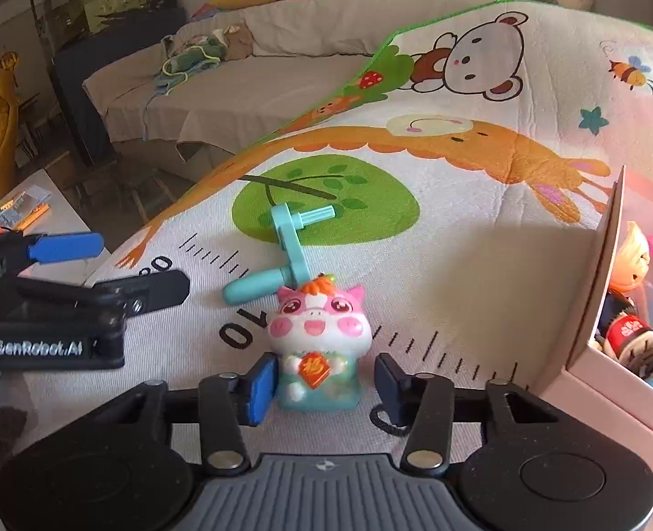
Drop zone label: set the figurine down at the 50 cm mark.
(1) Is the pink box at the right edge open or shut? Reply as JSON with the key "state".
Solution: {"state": "open"}
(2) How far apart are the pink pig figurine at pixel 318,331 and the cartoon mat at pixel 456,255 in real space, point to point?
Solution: Close to 13.3 cm.
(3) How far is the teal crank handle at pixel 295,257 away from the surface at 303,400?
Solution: About 10.0 cm, straight-line.
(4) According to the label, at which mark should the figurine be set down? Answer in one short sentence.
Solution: It should be set down at the 50 cm mark.
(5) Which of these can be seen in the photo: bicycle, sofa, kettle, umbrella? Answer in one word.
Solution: Sofa
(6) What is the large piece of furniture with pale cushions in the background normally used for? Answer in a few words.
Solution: Sitting or lounging on
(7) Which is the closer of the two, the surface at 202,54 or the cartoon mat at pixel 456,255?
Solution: The cartoon mat at pixel 456,255, by the look of it.
